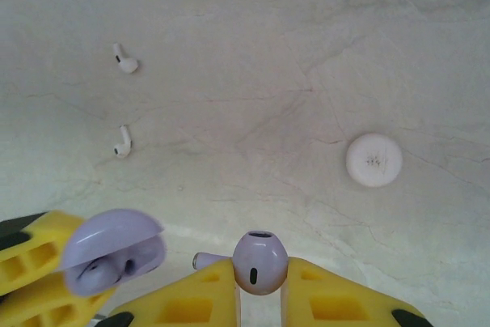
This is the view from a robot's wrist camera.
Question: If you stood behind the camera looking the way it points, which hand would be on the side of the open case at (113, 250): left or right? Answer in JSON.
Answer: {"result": "left"}

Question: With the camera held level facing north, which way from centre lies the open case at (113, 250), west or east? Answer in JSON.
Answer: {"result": "west"}

